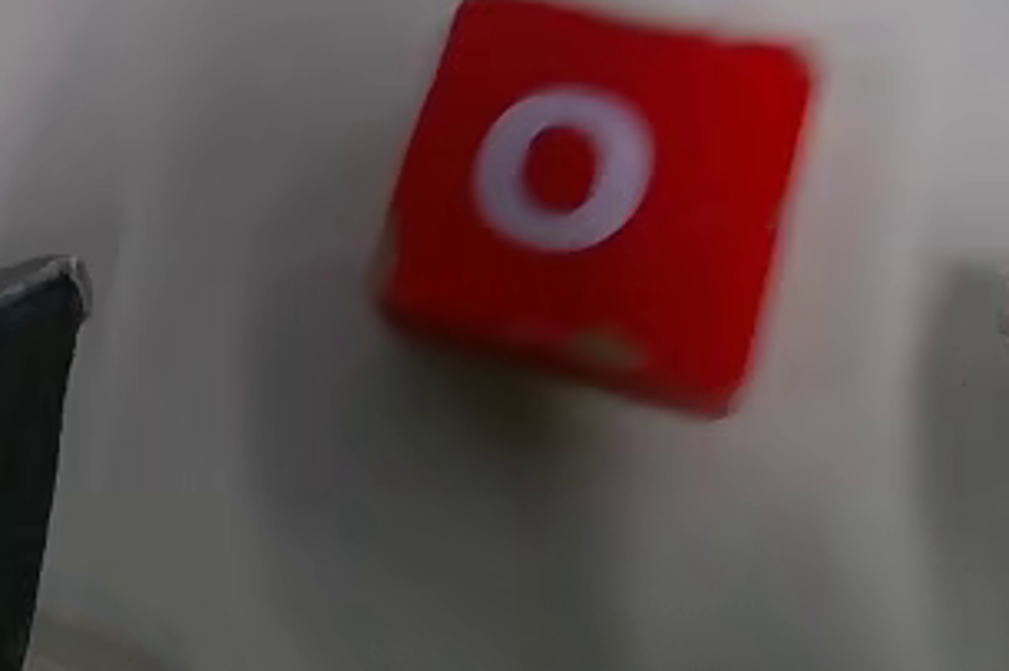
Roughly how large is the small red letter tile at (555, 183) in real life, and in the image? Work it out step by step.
Physical span ≈ 2.9 cm
Edges: (409, 148), (775, 236)
Apparent span = √((775 − 409)² + (236 − 148)²) = 376 px
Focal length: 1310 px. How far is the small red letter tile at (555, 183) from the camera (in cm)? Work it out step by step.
Depth = focal length × physical span ÷ apparent span = 1310 × 2.9 ÷ 376 = 10.1 cm
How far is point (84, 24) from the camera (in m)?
0.124
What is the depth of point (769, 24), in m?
0.111
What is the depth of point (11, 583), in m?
0.085
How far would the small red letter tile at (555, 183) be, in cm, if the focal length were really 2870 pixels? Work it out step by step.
Depth = focal length × physical span ÷ apparent span = 2870 × 2.9 ÷ 376 = 22.1 cm
